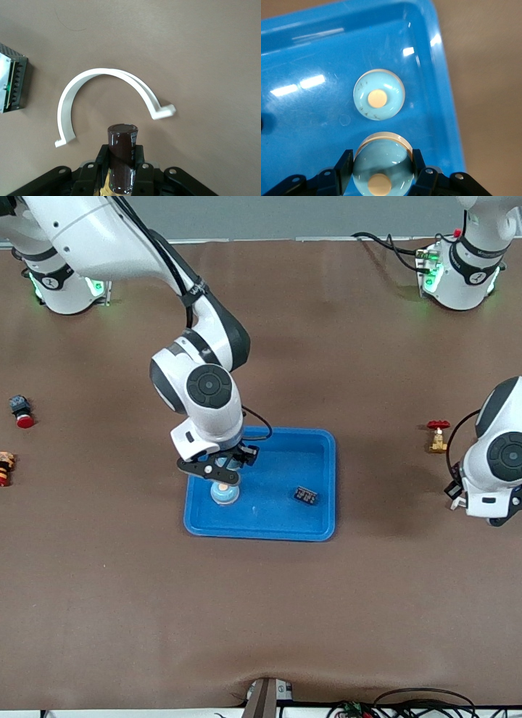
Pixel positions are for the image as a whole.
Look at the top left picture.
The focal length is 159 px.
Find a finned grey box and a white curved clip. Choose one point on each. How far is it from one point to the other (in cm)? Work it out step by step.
Finned grey box: at (10, 83), depth ~ 25.6 cm
White curved clip: at (109, 71), depth ~ 20.7 cm
Gap across the image ~ 17.0 cm
Depth gap = 25.6 - 20.7 = 4.9 cm
Distance = sqrt(gap across the image**2 + depth gap**2) = sqrt(17.0**2 + 4.9**2) = 17.7 cm
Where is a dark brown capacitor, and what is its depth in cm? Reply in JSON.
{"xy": [121, 141], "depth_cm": 14.0}
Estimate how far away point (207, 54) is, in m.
0.187
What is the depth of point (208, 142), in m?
0.203
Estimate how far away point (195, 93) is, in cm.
19.9
